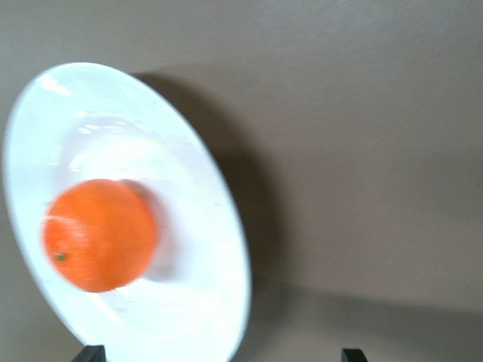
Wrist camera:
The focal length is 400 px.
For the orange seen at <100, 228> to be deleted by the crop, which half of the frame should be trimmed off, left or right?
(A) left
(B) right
A
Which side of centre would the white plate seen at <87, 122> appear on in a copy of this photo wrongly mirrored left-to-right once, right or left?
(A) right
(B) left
A
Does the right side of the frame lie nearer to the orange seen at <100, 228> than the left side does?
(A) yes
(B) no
B
